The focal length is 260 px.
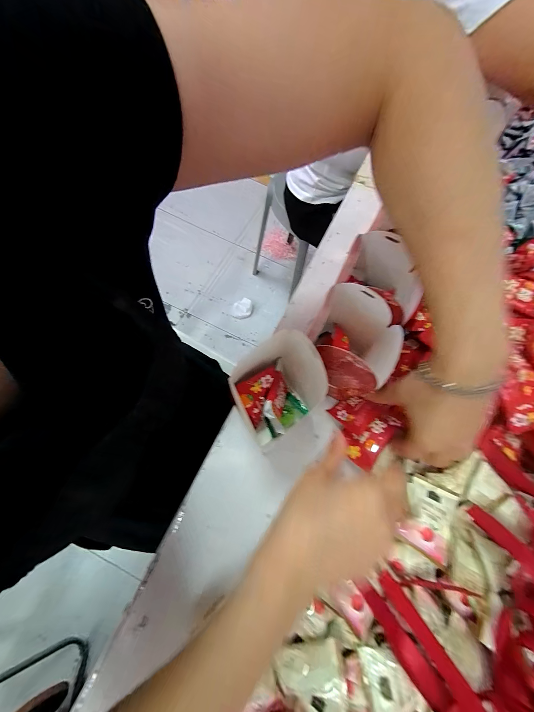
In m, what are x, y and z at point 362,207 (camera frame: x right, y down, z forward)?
(0.168, -0.262, 0.452)

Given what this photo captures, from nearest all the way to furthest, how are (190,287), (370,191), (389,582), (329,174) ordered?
(389,582)
(370,191)
(329,174)
(190,287)

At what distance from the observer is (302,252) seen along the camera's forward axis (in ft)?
2.725

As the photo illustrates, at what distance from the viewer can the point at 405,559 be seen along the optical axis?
0.254 meters

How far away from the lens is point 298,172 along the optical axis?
68.1cm

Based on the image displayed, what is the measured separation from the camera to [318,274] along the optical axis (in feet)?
1.329

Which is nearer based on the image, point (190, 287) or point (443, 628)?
point (443, 628)

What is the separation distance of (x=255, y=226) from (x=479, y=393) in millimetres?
1330

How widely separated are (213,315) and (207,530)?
38.85 inches

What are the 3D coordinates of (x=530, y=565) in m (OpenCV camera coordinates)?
(0.205, 0.163, 0.199)

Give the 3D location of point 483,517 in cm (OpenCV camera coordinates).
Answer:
(19.3, 14.4, 22.9)

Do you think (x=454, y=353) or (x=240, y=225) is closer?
(x=454, y=353)

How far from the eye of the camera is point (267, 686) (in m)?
0.232

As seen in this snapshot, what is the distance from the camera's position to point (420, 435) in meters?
0.243

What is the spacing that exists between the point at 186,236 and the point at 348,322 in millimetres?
1261

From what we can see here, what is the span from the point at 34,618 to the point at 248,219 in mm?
1701

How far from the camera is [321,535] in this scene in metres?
0.171

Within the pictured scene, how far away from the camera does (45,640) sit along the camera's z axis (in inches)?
29.56

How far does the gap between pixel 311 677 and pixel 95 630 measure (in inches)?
36.83

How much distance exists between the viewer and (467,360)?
18.4 centimetres

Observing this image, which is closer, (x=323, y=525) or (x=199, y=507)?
(x=323, y=525)

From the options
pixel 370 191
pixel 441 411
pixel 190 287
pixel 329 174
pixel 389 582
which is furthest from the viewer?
pixel 190 287

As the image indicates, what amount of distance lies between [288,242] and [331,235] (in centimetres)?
95.0
